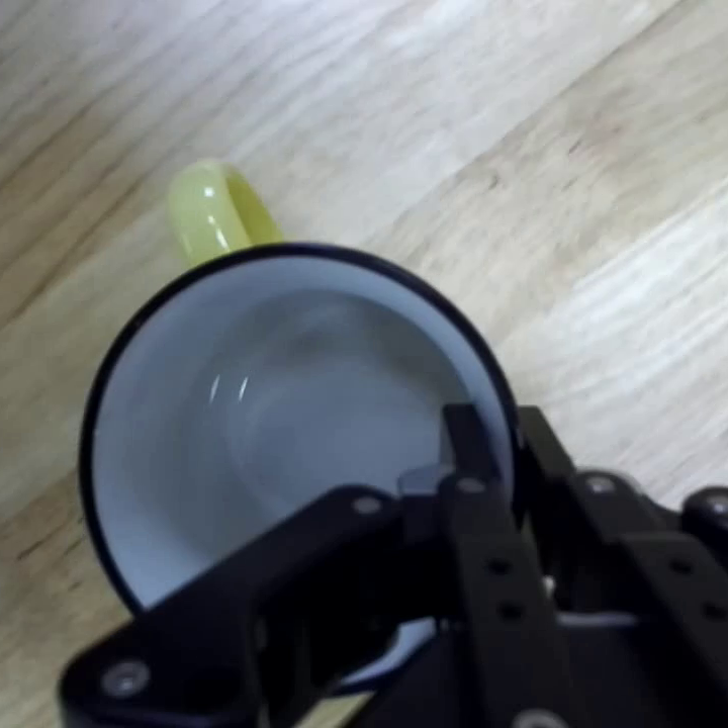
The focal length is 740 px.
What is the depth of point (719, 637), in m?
0.084
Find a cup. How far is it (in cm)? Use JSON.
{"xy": [284, 370], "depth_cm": 20.0}
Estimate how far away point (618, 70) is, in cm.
23.2
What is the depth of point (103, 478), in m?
0.168
